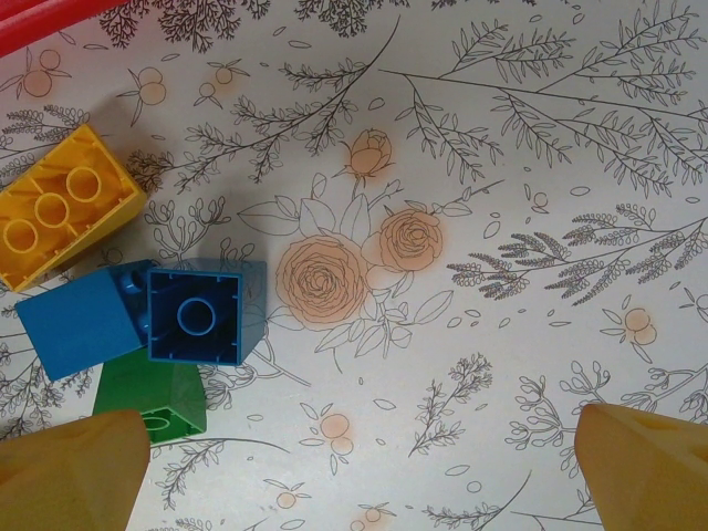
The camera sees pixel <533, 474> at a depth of 0.193 meters.
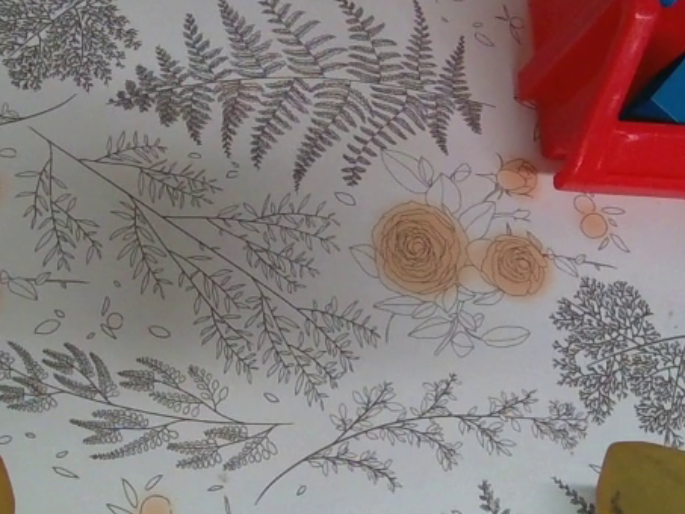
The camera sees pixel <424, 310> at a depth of 0.236 meters.
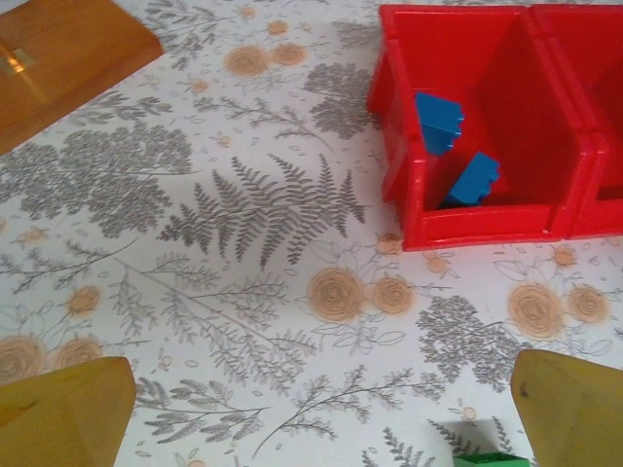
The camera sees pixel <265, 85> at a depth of 0.349 meters.
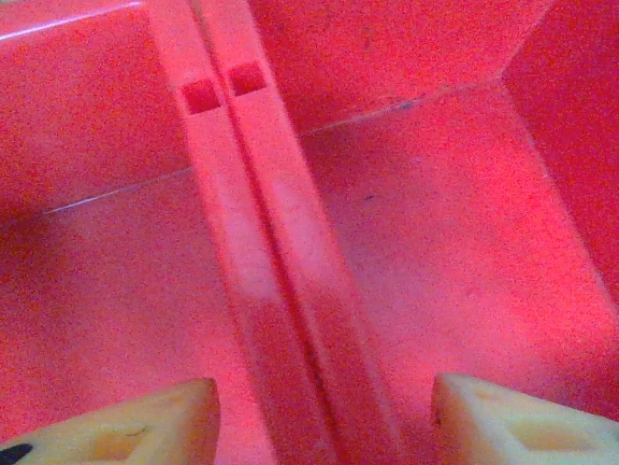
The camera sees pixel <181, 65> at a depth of 0.083 meters.
